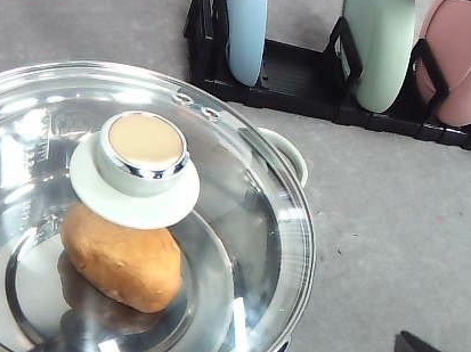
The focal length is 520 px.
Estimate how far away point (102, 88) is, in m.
0.373
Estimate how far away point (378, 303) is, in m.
0.514
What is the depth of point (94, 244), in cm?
33.5
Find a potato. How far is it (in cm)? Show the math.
Position in the image: (132, 264)
Edges: (63, 243), (182, 279)
Size in pixels = √((182 − 63)² + (279 − 243)²) = 124 px
True size ≈ 8.4 cm
Depth = focal length × true size ÷ size in pixels = 520 × 8.4 ÷ 124 = 35.2 cm
